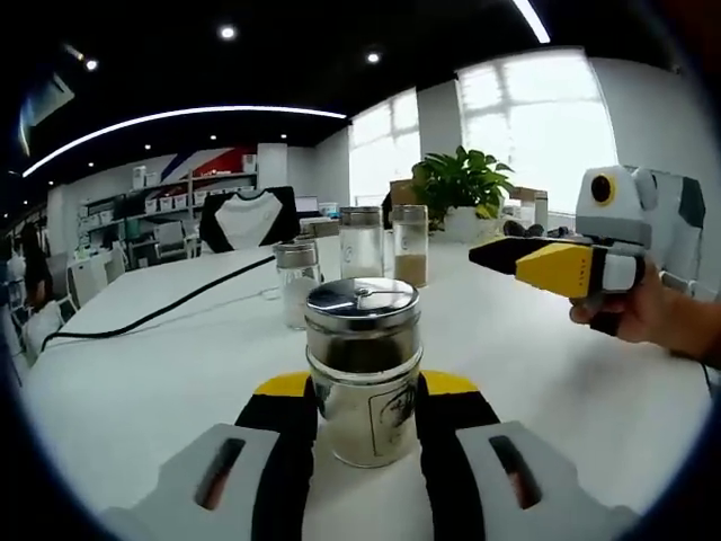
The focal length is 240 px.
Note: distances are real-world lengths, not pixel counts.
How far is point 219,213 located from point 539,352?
3.738 ft

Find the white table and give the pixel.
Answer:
(169, 361)

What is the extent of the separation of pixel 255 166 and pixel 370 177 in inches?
96.11

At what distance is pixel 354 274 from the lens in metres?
0.28

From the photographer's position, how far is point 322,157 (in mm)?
4766

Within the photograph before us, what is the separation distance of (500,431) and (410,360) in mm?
42

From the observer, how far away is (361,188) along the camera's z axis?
3929 mm

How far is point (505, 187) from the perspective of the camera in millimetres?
722

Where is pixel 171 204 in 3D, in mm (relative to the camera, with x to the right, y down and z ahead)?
(-3713, -1220, 3211)

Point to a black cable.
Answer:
[149,317]

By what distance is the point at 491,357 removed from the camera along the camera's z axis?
172mm

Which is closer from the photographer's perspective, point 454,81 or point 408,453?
point 408,453

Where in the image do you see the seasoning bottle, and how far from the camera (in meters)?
(363, 372), 0.073 meters

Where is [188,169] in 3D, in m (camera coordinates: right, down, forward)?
(-3.665, -2.032, 3.491)

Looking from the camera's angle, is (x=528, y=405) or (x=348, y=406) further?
(x=528, y=405)

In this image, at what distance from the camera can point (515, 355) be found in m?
0.17

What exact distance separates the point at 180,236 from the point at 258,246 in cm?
322.3

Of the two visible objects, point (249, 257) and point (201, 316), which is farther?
point (249, 257)

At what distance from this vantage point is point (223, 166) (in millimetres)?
3934

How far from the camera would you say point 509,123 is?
5.778ft
